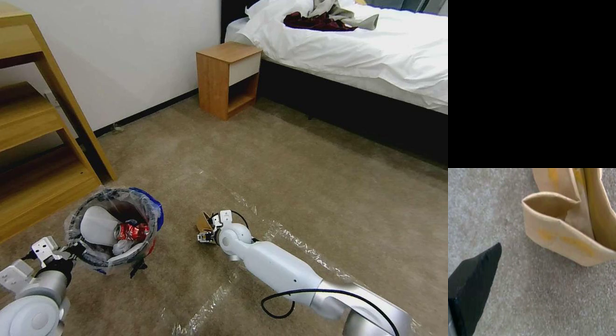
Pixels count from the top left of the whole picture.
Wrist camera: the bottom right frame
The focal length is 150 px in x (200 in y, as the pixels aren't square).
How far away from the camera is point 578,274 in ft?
0.637

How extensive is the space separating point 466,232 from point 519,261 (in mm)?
98

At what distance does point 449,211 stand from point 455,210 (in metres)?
0.012

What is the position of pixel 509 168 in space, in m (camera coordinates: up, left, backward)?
(0.097, 0.034, -0.240)

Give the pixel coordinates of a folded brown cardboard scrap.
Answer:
(575, 215)

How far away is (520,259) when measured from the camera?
0.222 meters

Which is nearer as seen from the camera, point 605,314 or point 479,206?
point 605,314

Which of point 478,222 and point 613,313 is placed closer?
point 613,313

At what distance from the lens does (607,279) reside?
0.182 metres

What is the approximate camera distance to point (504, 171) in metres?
0.242

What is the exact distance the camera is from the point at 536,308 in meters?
0.207

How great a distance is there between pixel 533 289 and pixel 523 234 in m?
0.061

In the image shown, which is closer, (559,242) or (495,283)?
(559,242)

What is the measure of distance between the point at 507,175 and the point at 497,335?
178mm

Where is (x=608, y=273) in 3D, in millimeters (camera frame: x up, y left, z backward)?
(-21, -97, -182)

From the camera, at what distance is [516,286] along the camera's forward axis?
22.0cm

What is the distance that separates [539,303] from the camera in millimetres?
207

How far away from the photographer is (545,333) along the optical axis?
7.91 inches
